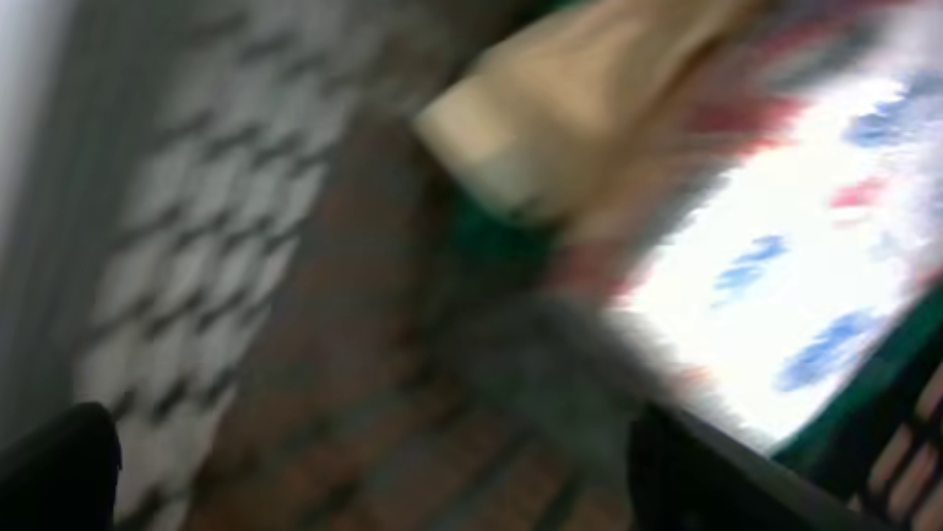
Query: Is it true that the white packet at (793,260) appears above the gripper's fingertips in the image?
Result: Yes.
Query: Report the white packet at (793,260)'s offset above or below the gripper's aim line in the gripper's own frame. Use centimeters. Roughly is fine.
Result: In the gripper frame, the vertical correction needed to align with the white packet at (793,260) is 2 centimeters down.
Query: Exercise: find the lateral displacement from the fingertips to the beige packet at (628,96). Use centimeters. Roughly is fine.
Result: Estimate: 10 centimeters to the right.
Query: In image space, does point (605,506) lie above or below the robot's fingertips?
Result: In the photo, point (605,506) is below the robot's fingertips.
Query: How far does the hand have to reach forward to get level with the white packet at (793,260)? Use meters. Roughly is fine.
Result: Looks like 0.09 meters.
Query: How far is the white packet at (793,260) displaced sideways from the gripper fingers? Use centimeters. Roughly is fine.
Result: Roughly 13 centimeters to the right for the white packet at (793,260).
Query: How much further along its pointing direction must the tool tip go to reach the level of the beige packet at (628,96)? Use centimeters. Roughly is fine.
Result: 17 centimeters.
